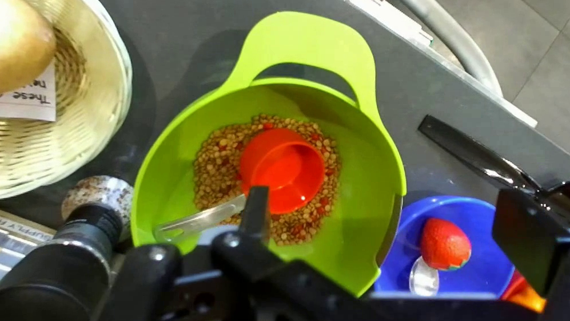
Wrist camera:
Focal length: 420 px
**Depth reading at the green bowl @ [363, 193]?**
The distance from the camera to the green bowl @ [363, 193] is 0.34 meters.

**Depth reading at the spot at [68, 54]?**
The distance from the camera to the spot at [68, 54] is 0.31 meters.

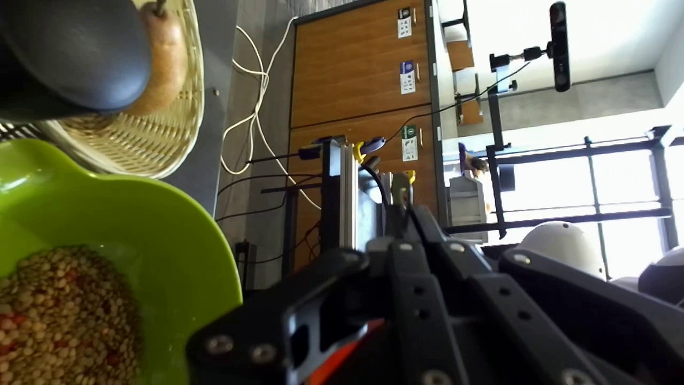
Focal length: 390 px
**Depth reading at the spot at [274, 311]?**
The distance from the camera to the spot at [274, 311] is 0.10 meters.

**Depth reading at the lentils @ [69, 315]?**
The distance from the camera to the lentils @ [69, 315] is 0.26 meters.

